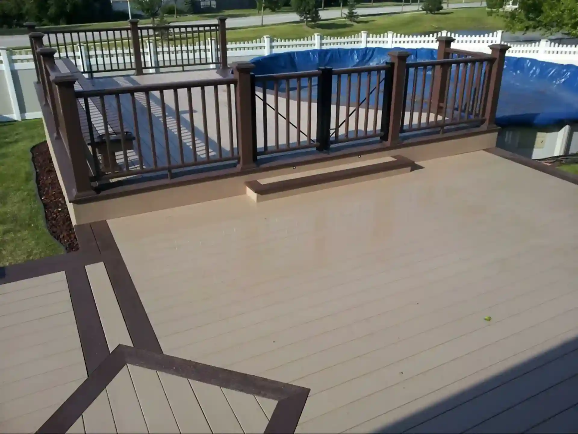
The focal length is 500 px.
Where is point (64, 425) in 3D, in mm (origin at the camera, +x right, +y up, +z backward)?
(-974, -902, -2180)

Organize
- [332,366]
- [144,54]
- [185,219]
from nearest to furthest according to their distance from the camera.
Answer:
[332,366], [185,219], [144,54]

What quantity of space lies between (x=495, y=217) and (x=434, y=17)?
2501 cm

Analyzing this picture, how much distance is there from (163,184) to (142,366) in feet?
6.17

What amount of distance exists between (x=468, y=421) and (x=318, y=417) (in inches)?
25.8

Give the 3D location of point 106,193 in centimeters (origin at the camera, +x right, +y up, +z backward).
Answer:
(-141, 18, -389)

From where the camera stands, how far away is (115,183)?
13.2 feet

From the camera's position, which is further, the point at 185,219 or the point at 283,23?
the point at 283,23

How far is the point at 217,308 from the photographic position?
2961mm

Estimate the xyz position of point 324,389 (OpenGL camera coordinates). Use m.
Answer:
(0.17, -0.81, -2.38)

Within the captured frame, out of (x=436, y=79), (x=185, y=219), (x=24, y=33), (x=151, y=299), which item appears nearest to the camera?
(x=151, y=299)

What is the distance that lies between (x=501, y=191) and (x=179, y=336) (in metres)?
3.26

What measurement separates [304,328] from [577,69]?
10.6 metres

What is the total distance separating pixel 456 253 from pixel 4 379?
283cm

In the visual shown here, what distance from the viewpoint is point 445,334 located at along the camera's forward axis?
2738 mm

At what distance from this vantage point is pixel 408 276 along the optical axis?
327cm

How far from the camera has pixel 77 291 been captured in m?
3.11

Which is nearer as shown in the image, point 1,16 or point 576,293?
point 576,293

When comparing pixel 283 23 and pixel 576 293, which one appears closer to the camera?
pixel 576 293

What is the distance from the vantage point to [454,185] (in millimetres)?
4703

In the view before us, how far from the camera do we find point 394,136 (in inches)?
199

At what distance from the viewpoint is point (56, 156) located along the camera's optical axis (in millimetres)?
4922

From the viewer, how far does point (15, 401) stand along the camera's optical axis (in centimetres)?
232
